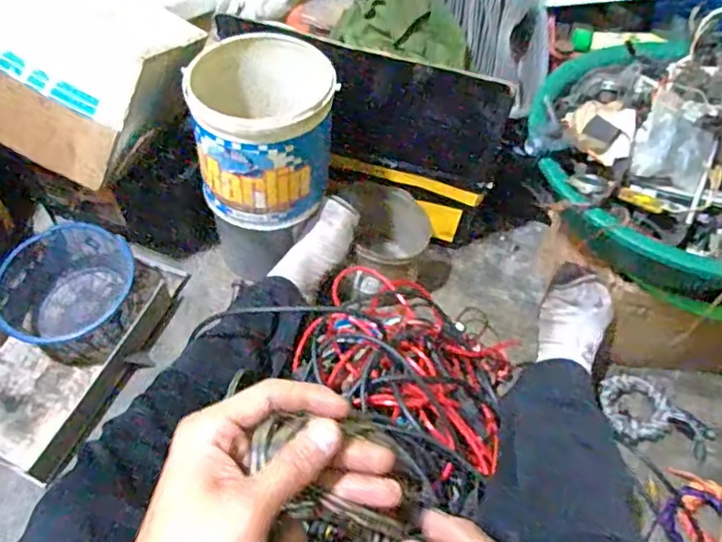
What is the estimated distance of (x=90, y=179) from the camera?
0.685 meters

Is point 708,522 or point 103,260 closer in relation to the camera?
point 708,522

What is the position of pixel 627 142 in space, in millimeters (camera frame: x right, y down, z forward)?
(274, -137, 627)

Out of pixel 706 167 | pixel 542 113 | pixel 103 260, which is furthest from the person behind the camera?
pixel 103 260

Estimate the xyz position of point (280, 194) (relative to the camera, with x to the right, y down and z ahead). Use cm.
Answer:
(-10.3, -9.9, 72.2)

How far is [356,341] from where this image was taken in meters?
0.735

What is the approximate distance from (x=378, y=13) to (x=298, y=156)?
0.908ft

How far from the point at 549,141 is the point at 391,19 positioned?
0.982 ft

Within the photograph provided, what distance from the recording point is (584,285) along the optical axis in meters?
0.750

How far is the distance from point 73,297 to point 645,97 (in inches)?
31.76

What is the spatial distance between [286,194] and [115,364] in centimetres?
33.6

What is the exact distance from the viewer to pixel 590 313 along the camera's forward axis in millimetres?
748

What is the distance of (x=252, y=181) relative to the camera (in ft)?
2.283

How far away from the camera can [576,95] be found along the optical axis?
0.718m

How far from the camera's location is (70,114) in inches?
25.39

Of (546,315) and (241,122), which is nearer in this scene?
(241,122)

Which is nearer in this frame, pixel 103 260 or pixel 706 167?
pixel 706 167

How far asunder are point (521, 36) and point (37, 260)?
0.783 meters

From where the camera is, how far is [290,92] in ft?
2.587

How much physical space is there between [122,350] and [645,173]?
0.675 meters

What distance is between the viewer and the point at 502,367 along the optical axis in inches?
33.59

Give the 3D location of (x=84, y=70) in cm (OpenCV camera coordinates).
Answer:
(-33.0, -23.9, 64.0)

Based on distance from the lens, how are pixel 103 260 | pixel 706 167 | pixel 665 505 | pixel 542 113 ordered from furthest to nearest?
pixel 103 260 > pixel 665 505 > pixel 542 113 > pixel 706 167
